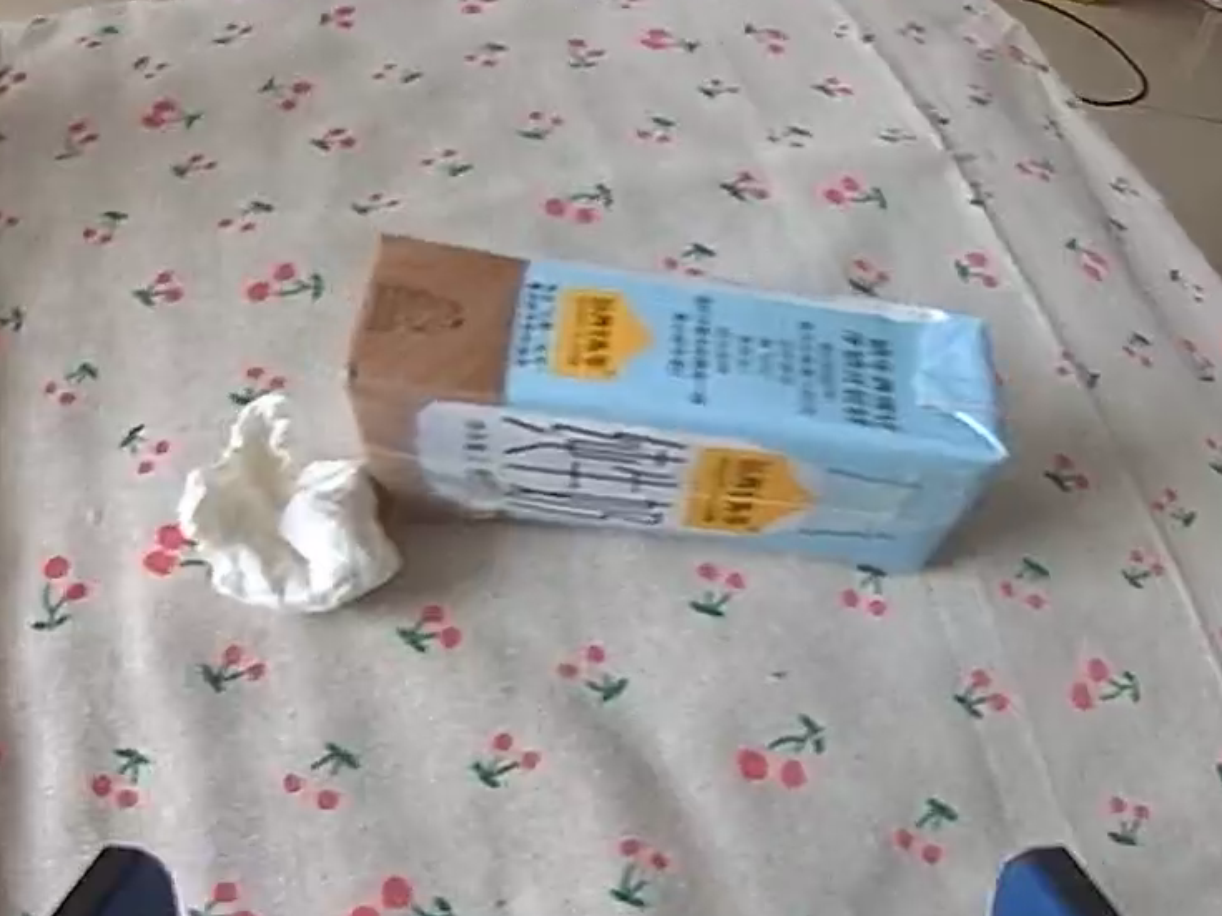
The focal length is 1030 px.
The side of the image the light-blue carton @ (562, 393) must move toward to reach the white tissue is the left.
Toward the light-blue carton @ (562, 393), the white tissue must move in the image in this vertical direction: up.
